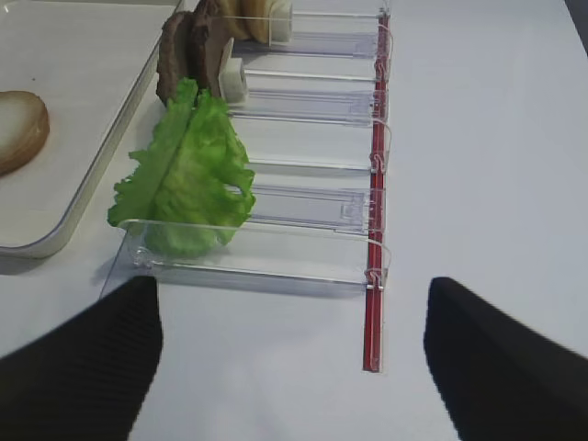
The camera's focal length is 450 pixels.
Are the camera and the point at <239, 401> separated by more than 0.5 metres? no
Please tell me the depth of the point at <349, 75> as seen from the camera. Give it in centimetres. Around 44.4 centimetres.
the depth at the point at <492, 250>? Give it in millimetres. Roughly 321 millimetres.
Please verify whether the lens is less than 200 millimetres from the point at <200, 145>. no
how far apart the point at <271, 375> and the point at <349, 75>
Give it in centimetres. I'd say 29.5 centimetres.
